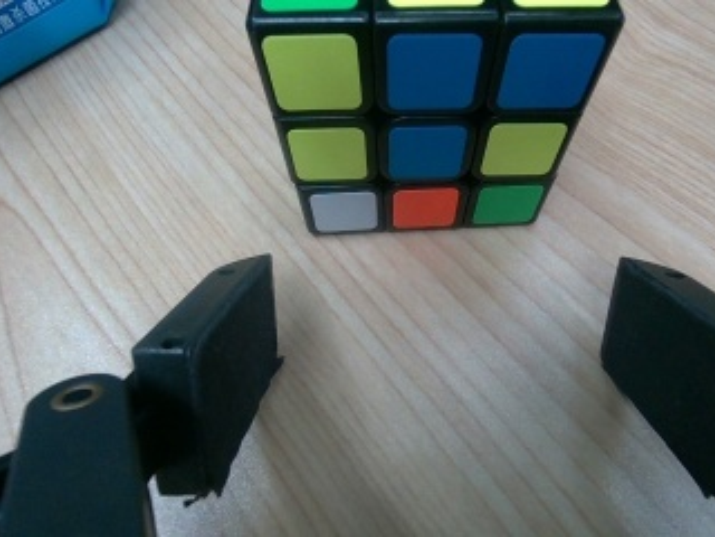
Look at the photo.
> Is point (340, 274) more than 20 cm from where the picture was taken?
No
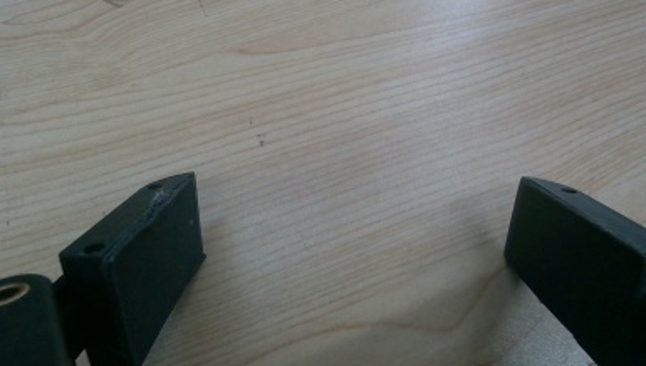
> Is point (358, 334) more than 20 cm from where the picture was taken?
No
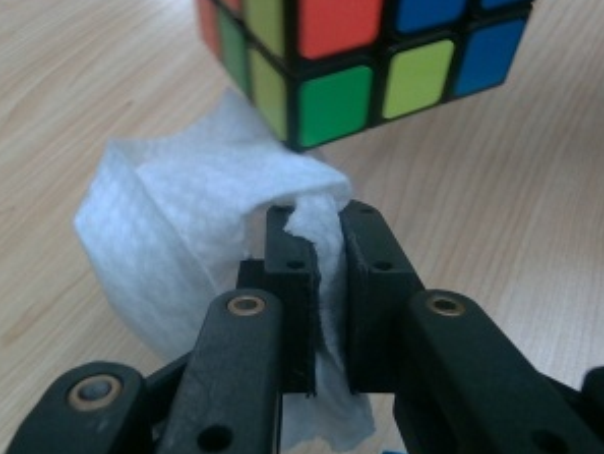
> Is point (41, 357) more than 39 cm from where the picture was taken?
No
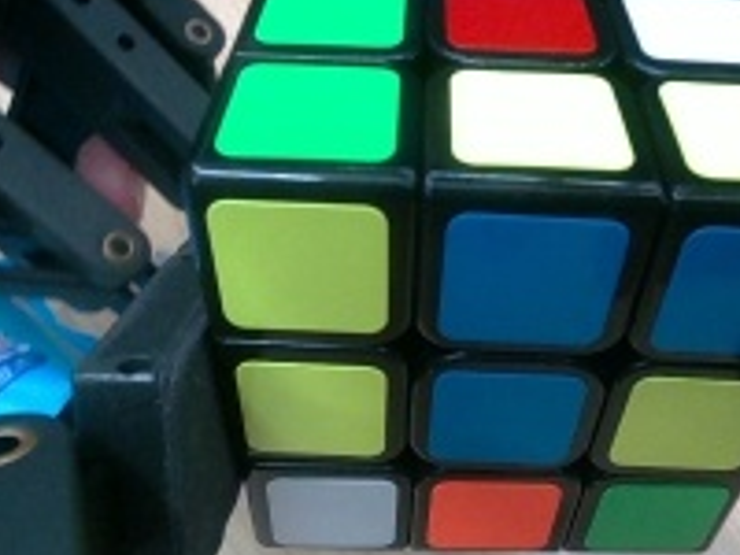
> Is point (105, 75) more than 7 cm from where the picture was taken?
Yes
